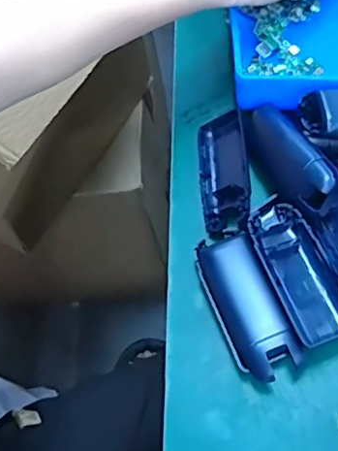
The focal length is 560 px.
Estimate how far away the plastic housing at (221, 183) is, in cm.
45.6
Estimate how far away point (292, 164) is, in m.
0.417
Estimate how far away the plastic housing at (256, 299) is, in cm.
40.1
